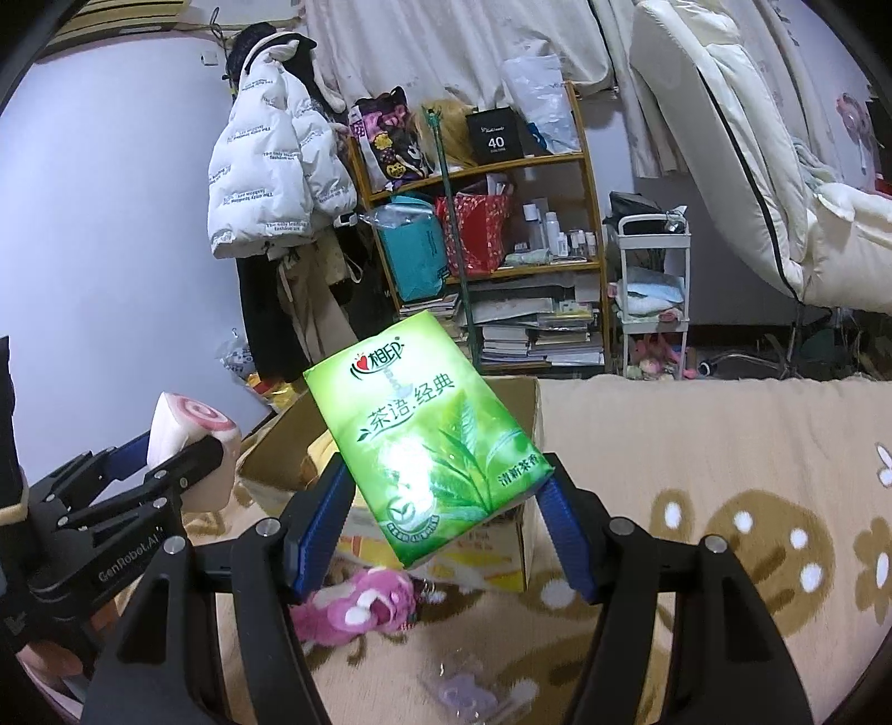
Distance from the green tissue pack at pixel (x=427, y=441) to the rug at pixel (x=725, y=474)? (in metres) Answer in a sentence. A string stretched from the rug at pixel (x=725, y=474) to the green tissue pack at pixel (x=427, y=441) would measure 0.329 meters.
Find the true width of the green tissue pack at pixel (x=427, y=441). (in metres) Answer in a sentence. To fit around the green tissue pack at pixel (x=427, y=441), the fingers should spread 0.051 meters.
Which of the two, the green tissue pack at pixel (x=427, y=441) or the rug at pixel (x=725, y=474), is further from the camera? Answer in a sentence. Out of the green tissue pack at pixel (x=427, y=441) and the rug at pixel (x=725, y=474), the one further from the camera is the rug.
